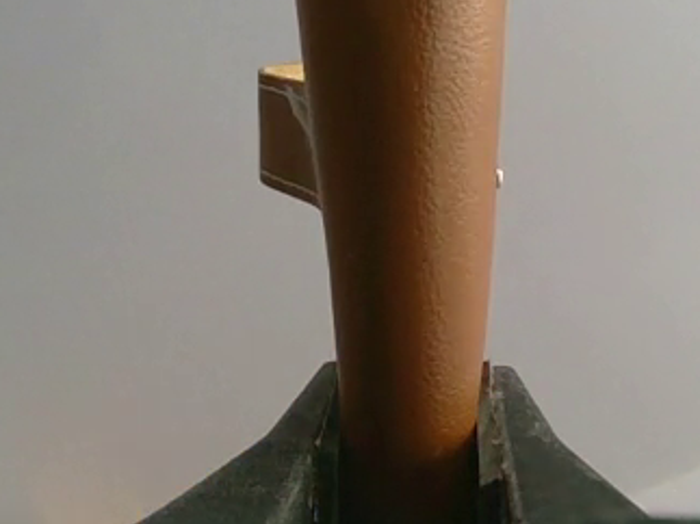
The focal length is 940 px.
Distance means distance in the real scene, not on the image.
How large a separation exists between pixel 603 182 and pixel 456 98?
61.4 centimetres

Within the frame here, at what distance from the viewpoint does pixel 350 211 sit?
100 mm

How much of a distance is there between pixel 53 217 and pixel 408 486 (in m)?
0.608

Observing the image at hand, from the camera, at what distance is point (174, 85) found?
2.142ft

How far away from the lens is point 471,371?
0.356ft

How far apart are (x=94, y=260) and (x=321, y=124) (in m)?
0.620

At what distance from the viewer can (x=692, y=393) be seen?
76.0cm

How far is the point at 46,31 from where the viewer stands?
2.072ft

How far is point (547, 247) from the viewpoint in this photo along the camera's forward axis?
69.8 cm

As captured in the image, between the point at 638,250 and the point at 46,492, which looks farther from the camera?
the point at 46,492

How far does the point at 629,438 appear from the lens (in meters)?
0.771

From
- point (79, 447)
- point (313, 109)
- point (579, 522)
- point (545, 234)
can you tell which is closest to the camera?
point (579, 522)

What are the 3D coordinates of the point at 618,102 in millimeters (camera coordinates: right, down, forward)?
(193, -115, 658)

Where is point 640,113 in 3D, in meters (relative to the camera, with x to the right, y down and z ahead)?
(0.211, -0.108, 0.663)

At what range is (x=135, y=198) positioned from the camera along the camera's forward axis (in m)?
0.679

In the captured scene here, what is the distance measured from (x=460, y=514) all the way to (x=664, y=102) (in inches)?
23.85

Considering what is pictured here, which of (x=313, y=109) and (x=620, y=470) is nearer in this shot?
(x=313, y=109)

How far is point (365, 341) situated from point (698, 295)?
2.224 feet

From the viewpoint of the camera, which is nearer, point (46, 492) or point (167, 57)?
point (167, 57)

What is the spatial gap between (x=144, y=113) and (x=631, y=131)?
0.343 meters

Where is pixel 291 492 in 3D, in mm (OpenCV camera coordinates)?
(-6, 23, 93)

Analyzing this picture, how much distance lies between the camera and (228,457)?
30.12 inches

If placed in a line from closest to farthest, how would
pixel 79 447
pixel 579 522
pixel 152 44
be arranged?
pixel 579 522
pixel 152 44
pixel 79 447
